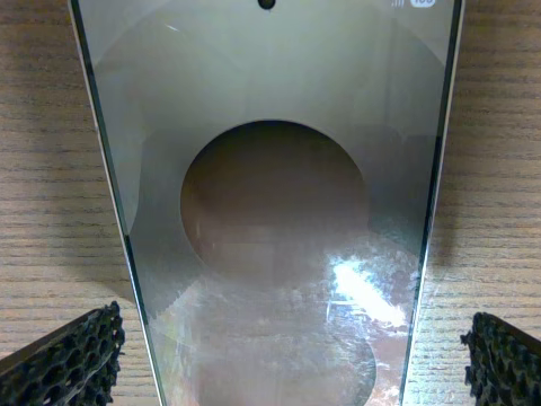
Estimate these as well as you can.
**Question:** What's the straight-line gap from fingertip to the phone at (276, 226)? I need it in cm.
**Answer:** 2.8 cm.

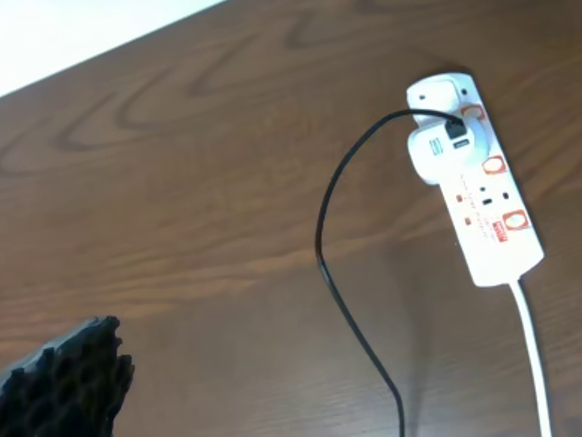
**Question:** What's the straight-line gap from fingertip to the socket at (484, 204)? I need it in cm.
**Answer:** 37.4 cm.

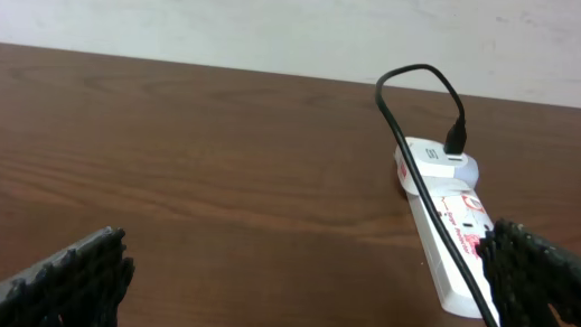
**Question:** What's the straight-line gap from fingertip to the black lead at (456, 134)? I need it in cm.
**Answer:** 29.6 cm.

